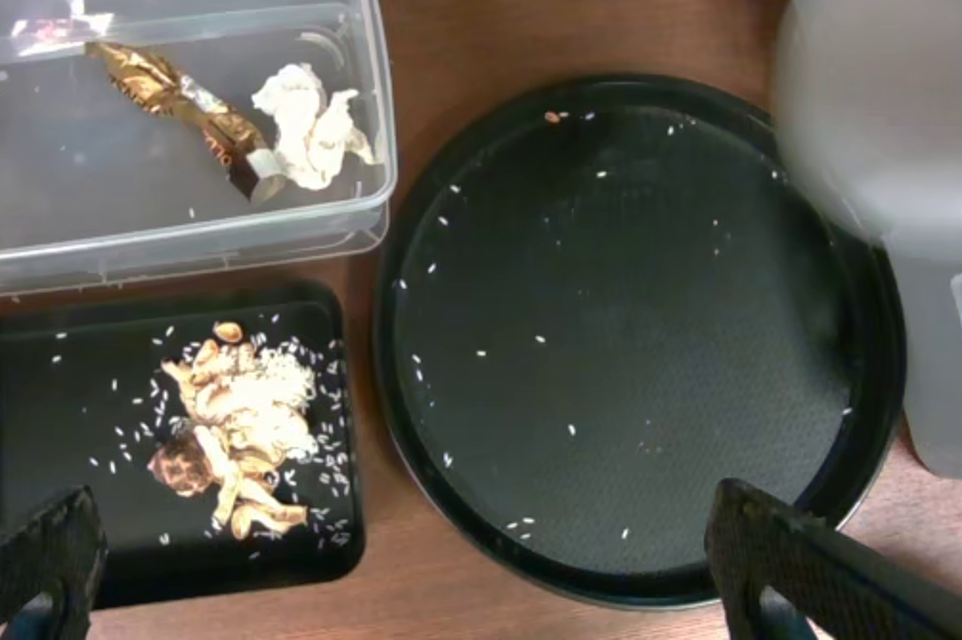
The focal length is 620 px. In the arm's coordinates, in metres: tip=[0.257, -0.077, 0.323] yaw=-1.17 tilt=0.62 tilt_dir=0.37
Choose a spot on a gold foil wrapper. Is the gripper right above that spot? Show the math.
Gold foil wrapper: pixel (165, 92)
Spot straight below the gripper: (396, 428)
Offset right in the picture: about -0.162 m
Offset up in the picture: about 0.224 m
Picture right, in the arm's axes = (cos(yaw), sin(yaw)) = (cos(-1.17), sin(-1.17)) = (0.390, -0.921)
Picture up, in the arm's axes = (-sin(yaw), cos(yaw)) = (0.921, 0.390)
Move = offset right * picture right + offset up * picture up = -0.162 * (0.390, -0.921) + 0.224 * (0.921, 0.390) = (0.143, 0.237) m
Goal = tip + move = (0.257, -0.077) + (0.143, 0.237) = (0.400, 0.160) m
Distance to move = sqrt(0.143^2 + 0.237^2) = 0.277 m
Lined up (within 0.02 m)? 0.277 >= 0.02, so no
